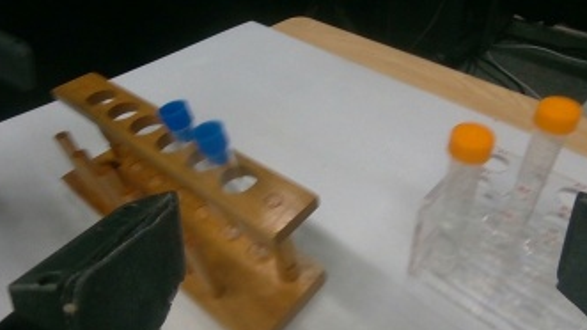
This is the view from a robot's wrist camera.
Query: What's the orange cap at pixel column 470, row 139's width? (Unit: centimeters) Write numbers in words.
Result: two centimetres
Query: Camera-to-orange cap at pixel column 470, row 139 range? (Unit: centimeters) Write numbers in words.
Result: eighteen centimetres
